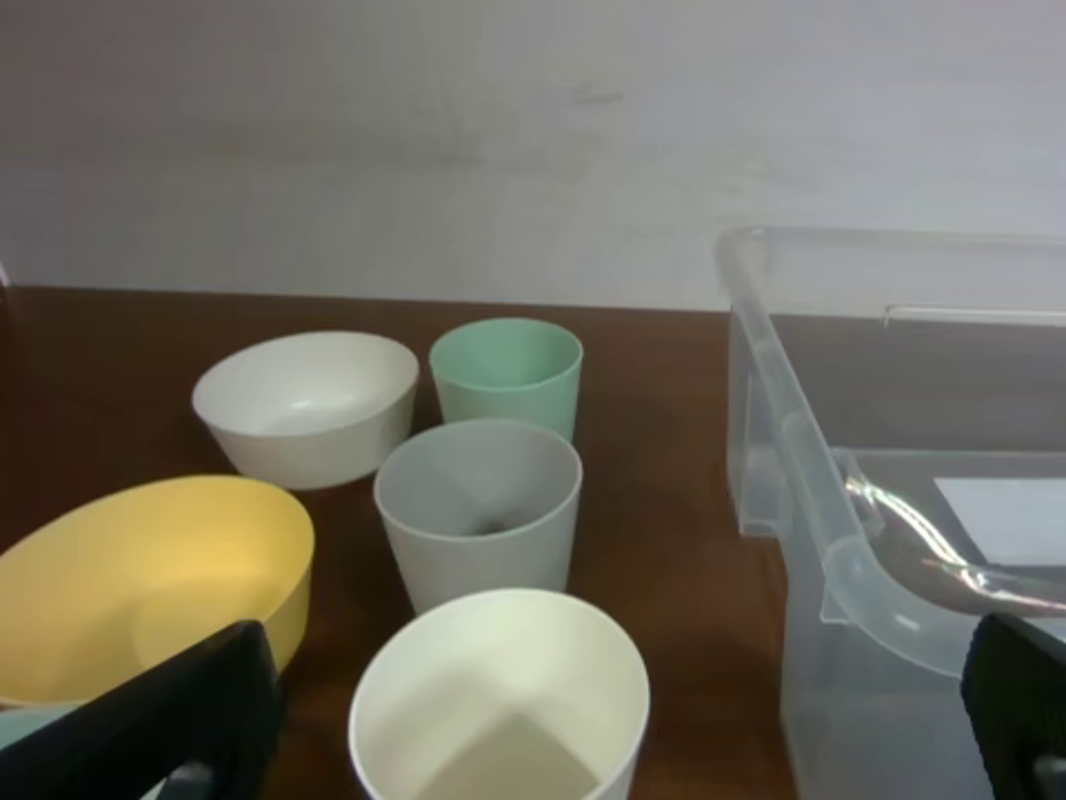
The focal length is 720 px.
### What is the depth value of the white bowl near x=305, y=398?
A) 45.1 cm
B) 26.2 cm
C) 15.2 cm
A

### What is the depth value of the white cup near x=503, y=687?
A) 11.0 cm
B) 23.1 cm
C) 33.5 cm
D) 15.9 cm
B

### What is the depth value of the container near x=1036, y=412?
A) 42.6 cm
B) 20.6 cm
A

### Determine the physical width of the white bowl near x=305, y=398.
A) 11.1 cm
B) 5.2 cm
A

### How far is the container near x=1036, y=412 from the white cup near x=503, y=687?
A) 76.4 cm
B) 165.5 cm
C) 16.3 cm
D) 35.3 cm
D

